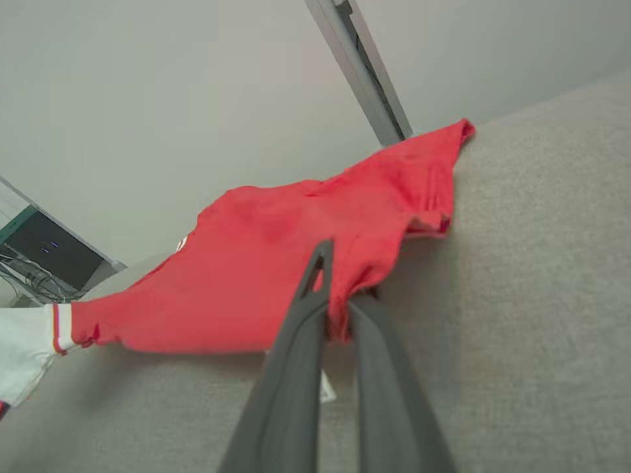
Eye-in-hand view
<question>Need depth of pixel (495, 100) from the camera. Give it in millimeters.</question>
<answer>499 millimeters</answer>
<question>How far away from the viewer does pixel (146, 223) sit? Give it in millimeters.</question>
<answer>926 millimeters</answer>
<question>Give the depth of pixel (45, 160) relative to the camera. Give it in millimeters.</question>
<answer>832 millimeters</answer>
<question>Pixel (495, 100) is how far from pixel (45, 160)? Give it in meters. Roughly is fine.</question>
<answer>1.02 meters</answer>
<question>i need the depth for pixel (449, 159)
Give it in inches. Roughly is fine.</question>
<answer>10 inches</answer>
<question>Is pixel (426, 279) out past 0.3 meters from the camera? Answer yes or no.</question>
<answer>no</answer>
